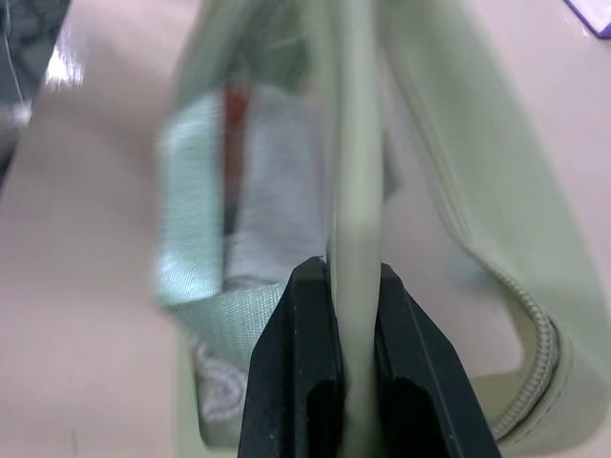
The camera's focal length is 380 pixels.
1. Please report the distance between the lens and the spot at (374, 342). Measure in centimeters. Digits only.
6.6
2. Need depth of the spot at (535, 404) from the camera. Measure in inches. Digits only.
3.1
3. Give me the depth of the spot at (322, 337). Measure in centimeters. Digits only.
6.2
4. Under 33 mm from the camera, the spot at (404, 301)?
nope
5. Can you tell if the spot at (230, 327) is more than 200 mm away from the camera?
nope
